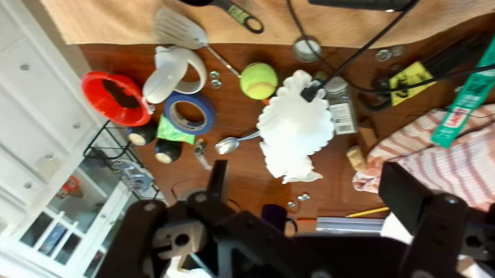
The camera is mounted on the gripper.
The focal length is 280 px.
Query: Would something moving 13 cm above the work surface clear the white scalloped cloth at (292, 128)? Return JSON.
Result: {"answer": true}
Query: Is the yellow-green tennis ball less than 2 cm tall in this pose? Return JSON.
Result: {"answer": false}
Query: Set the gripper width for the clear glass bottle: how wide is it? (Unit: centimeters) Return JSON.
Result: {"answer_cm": 3.9}
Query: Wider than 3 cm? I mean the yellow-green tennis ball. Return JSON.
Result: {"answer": true}
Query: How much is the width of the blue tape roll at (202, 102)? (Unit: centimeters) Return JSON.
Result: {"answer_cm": 11.0}
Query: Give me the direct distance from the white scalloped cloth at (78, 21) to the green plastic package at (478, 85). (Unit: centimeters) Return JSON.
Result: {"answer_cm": 68.3}
